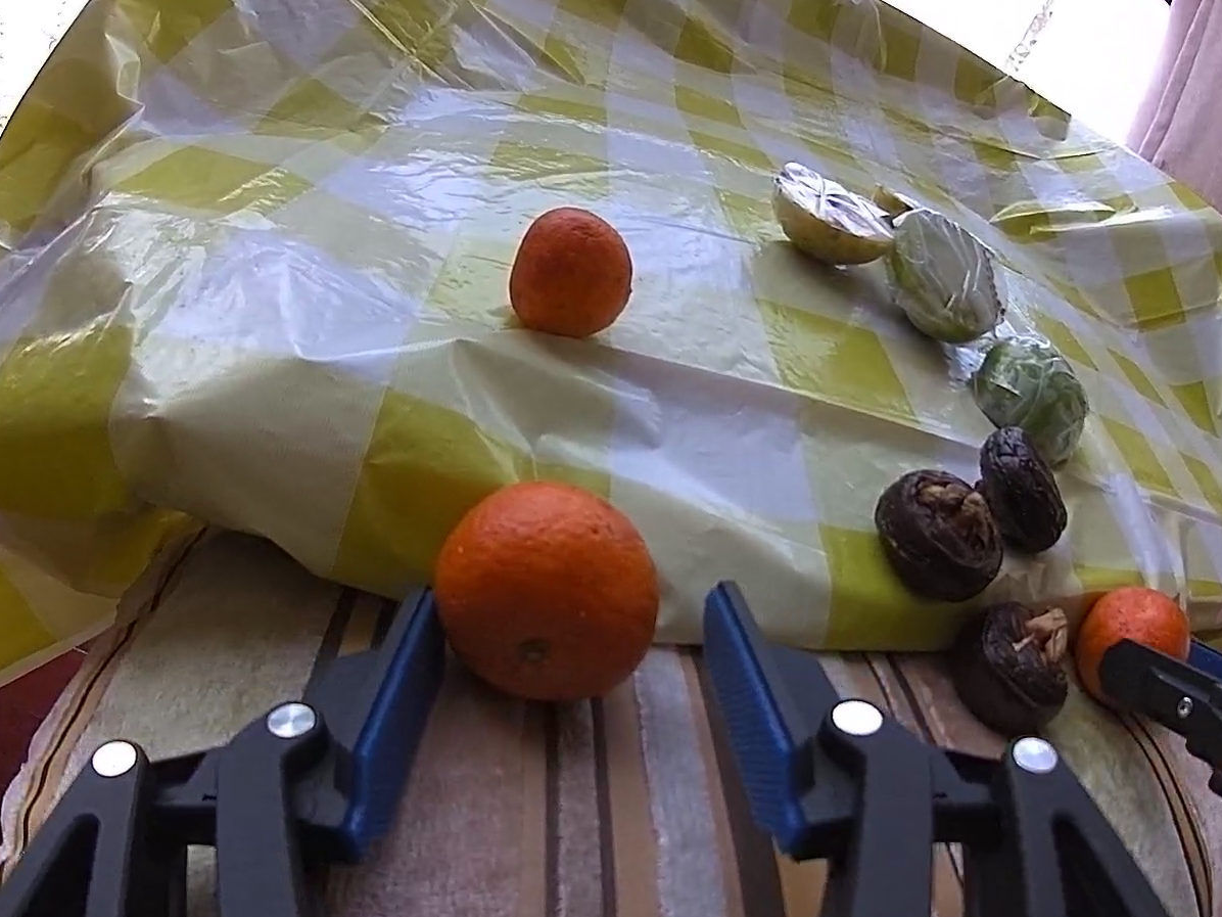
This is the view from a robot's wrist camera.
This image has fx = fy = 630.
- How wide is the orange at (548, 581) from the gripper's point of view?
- 38 millimeters
